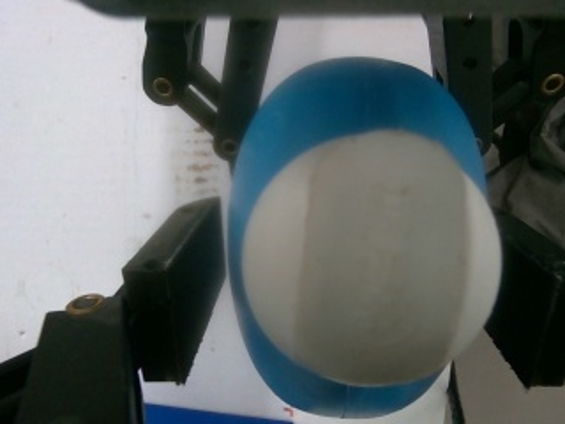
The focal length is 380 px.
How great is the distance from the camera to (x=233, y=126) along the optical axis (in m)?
0.103

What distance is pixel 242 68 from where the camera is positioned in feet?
0.307

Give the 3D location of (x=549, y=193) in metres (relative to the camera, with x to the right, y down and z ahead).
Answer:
(0.295, -0.021, 0.406)

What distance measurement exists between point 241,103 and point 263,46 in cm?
1.5

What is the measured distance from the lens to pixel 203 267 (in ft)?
0.302

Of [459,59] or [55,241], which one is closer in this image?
[459,59]

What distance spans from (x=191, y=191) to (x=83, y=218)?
0.106m

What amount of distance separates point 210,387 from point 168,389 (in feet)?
0.134

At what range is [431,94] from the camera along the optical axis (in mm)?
77

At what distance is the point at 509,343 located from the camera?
8.0 cm

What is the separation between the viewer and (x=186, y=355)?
0.270 feet

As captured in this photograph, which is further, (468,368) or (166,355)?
(468,368)

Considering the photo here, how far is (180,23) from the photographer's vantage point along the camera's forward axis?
0.296 ft

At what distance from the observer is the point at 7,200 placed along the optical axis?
367mm

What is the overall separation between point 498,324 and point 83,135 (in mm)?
366

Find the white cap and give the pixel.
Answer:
[368,265]

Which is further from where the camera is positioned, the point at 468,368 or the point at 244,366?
the point at 468,368

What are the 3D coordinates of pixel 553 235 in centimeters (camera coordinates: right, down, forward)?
(28.8, 2.5, 39.1)
